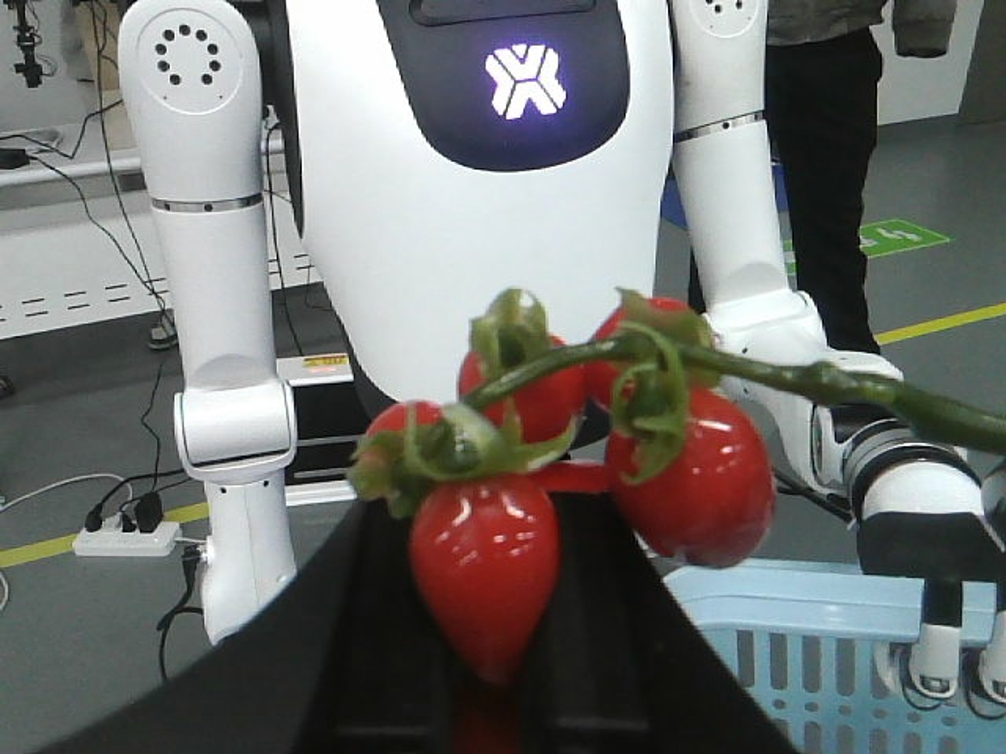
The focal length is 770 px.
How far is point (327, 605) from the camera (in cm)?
8.5
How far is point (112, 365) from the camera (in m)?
2.62
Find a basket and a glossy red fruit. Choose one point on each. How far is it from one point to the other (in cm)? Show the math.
Basket: pixel (797, 629), depth ≈ 38.8 cm
Glossy red fruit: pixel (708, 509), depth ≈ 9.4 cm
Difference across the image ≈ 17.7 cm
Depth difference = 38.8 − 9.4 = 29.4 cm
Total distance = √(difference across the image² + depth difference²) = √(17.7² + 29.4²) = 34.3 cm
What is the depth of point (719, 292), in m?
0.72
